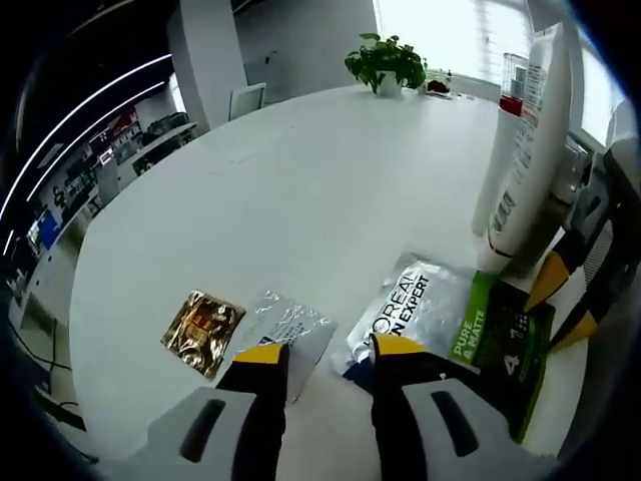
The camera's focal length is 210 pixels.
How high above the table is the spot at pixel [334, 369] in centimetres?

Relative to the table, the height of the spot at pixel [334, 369] is 0.0 cm.

